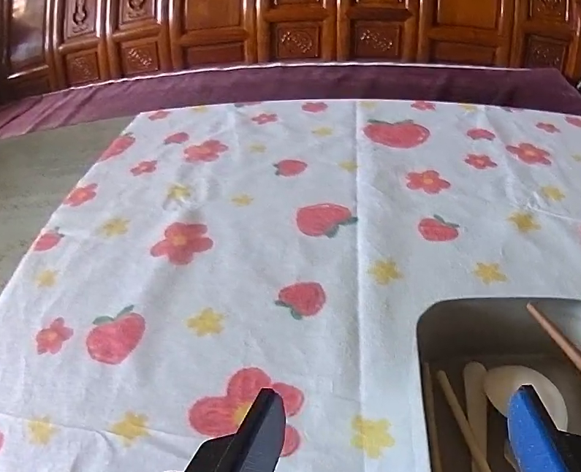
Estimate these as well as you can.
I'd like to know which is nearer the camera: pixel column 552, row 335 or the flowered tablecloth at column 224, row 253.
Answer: pixel column 552, row 335
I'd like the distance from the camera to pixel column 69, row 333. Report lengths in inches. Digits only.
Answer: 12.6
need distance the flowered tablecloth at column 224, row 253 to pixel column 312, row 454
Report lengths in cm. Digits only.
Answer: 19.0
